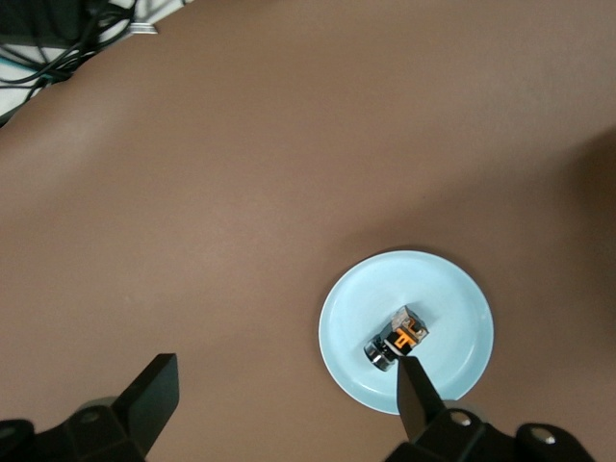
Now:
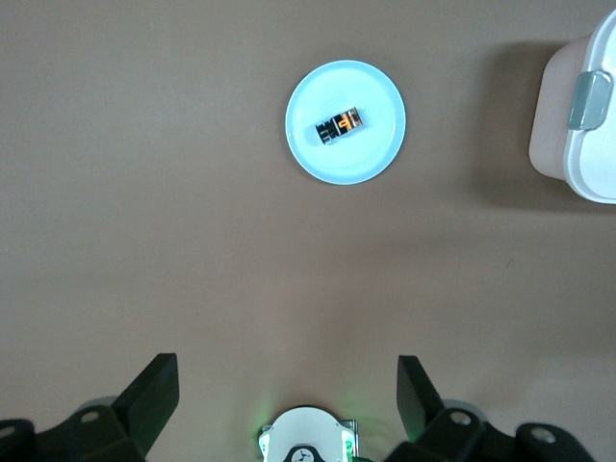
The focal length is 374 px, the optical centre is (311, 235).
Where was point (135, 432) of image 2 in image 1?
on the gripper
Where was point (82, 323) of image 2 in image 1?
out of view
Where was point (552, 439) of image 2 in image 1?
on the gripper
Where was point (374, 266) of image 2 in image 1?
out of view
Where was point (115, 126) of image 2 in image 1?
hidden
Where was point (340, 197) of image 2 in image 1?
hidden
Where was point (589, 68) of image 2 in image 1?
out of view
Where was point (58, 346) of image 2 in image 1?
out of view
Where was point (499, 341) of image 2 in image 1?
out of view
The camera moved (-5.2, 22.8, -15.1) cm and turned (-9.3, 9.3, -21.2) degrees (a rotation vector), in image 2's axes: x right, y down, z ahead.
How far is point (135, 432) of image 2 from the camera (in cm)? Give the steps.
Match in image 1: it moves with the camera, so can't triangulate
Estimated depth ≈ 11.7 cm
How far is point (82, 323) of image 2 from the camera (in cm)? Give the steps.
Match in image 1: out of view, so can't triangulate
Estimated depth ≈ 69.0 cm
